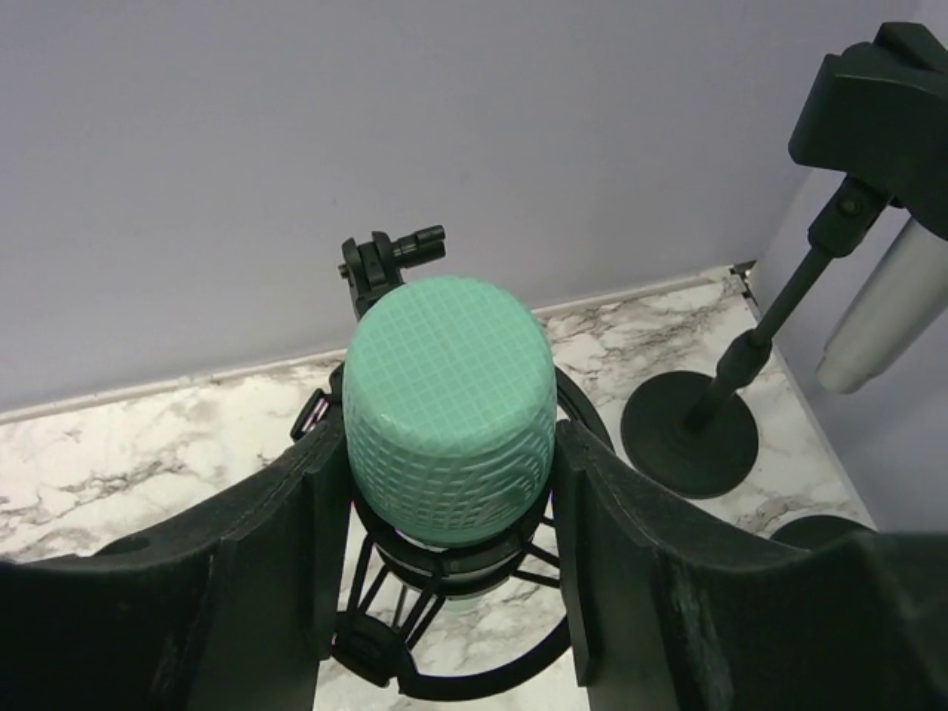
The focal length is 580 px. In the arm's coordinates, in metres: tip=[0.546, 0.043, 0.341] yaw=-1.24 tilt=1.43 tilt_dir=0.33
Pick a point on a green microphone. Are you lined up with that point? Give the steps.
Green microphone: pixel (452, 393)
Spot straight below the gripper: (454, 435)
Offset right in the picture ≈ 0.004 m
Offset up in the picture ≈ -0.017 m (measured parallel to the ground, though from here the point appears above the landing spot)
Picture right, in the arm's axes = (cos(yaw), sin(yaw)) = (cos(-1.24), sin(-1.24)) = (0.325, -0.946)
Picture up, in the arm's axes = (-sin(yaw), cos(yaw)) = (0.946, 0.325)
Move = offset right * picture right + offset up * picture up = 0.004 * (0.325, -0.946) + (-0.017) * (0.946, 0.325) = (-0.015, -0.009) m
New position = tip + move = (0.546, 0.043) + (-0.015, -0.009) = (0.531, 0.034) m
Length of the move = sqrt((-0.015)^2 + (-0.009)^2) = 0.017 m
Lined up (within 0.02 m)? 0.017 < 0.02, so yes
